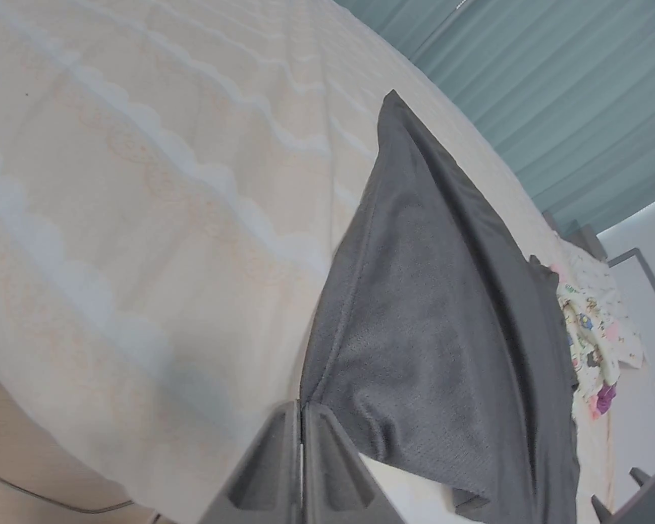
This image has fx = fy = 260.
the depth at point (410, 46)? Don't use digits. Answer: One hundred eighteen centimetres
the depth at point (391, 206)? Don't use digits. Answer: Nineteen centimetres
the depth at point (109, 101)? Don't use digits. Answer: Ten centimetres
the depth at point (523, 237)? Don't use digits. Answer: Fifty-four centimetres
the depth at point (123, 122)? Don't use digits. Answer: Ten centimetres
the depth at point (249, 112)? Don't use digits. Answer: Sixteen centimetres
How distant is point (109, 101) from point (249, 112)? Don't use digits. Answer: Nine centimetres
